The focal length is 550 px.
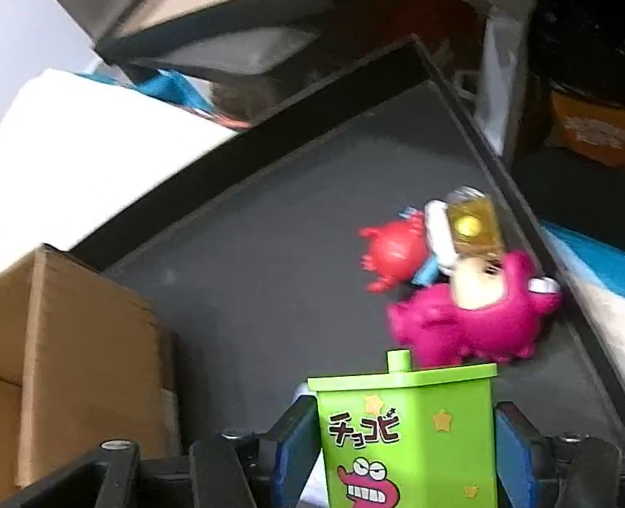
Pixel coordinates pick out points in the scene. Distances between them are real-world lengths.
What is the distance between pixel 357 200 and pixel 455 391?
17.9 centimetres

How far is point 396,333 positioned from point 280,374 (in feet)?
0.23

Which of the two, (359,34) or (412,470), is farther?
(359,34)

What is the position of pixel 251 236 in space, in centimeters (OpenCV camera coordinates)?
(-3.4, -1.0, 31.1)

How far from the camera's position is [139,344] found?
0.25m

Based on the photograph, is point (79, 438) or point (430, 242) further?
point (430, 242)

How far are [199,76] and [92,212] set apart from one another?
178 mm

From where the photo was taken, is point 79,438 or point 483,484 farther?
point 79,438

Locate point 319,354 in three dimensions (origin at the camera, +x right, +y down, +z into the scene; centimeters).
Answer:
(0.3, 4.7, 25.8)

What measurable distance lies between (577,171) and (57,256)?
49.5cm

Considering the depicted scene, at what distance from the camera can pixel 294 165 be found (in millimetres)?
318

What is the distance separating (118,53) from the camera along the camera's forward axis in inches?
22.71

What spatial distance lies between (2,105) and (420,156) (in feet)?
5.16

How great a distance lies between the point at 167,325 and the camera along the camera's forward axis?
31.0cm

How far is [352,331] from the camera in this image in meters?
0.26

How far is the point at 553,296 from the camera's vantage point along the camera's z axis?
0.620ft

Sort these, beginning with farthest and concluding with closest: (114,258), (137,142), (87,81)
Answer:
(87,81) > (137,142) > (114,258)

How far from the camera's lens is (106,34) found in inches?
23.88

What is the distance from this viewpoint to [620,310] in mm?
195

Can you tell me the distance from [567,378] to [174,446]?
0.18 meters

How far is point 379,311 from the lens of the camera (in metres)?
0.25

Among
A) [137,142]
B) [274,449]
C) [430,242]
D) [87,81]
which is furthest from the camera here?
[87,81]

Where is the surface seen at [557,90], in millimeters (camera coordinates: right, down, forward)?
(273, -192, 566)
